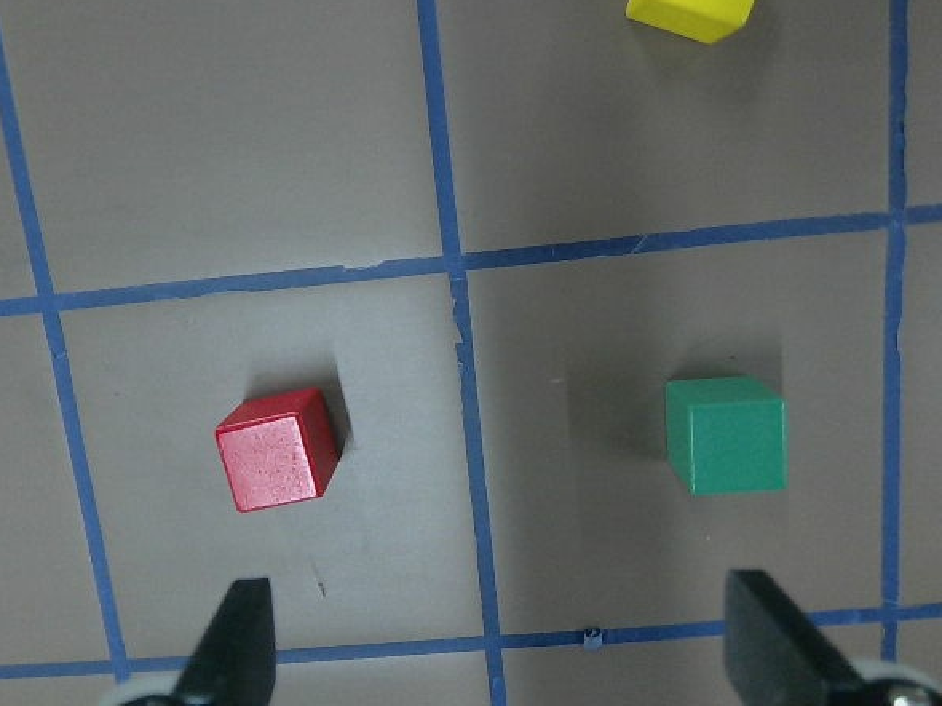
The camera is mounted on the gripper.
distance from fingertips to the green block located at (724, 422) (centimeters)? A rough figure will do. Just the number.
26
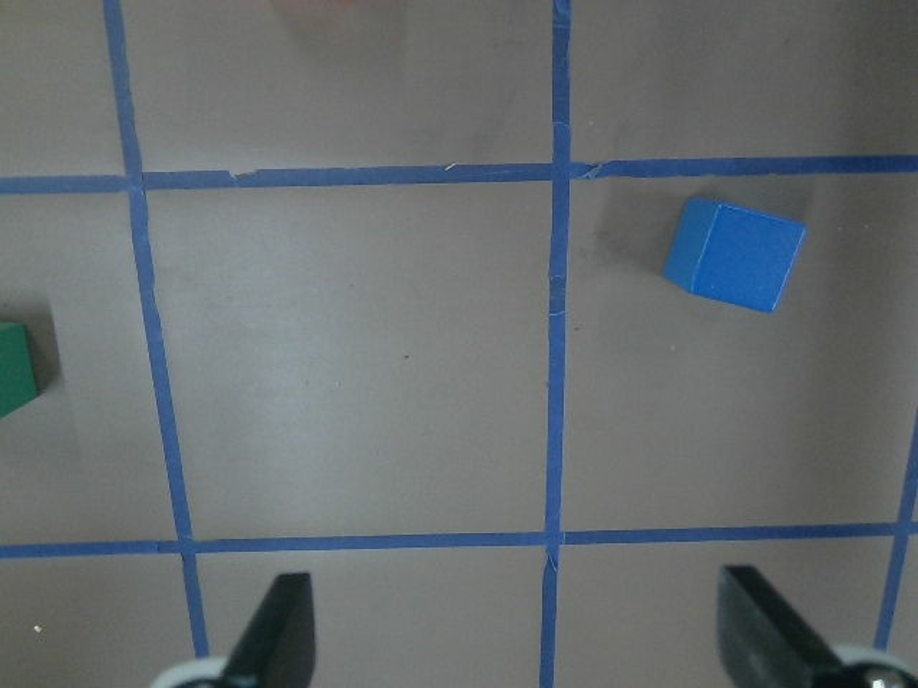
distance from fingertips to the green block located at (17, 380) (centimeters)? A rough figure will do. Just the number.
37
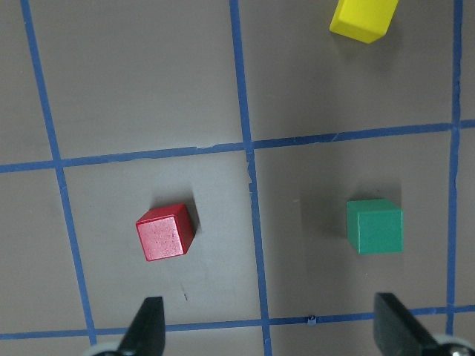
distance from fingertips to the green block located at (373, 220) (centimeters)? A rough figure will do. Just the number.
25
